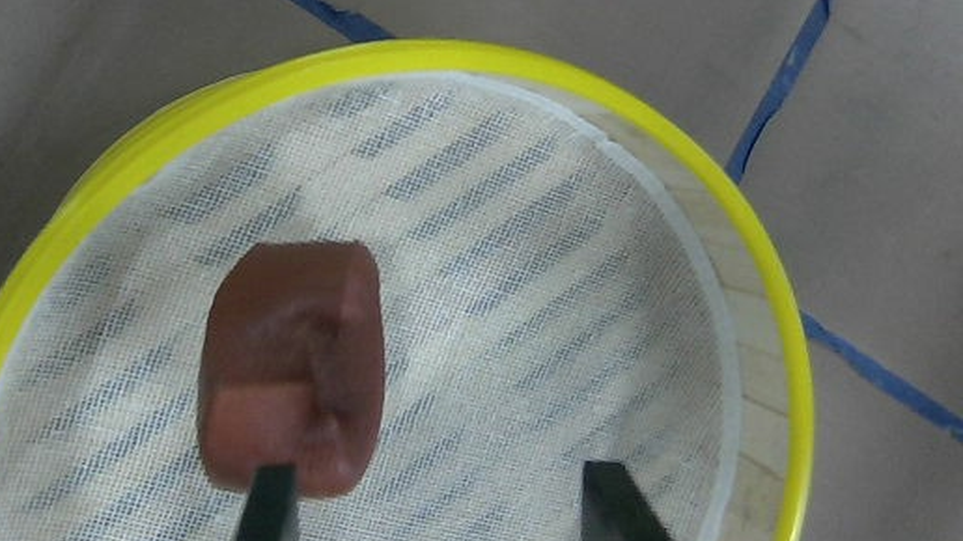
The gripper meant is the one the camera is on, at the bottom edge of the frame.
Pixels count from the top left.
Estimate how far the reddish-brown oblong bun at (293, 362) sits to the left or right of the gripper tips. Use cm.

left: 3.1 cm

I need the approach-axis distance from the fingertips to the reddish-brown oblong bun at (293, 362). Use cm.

4.9 cm

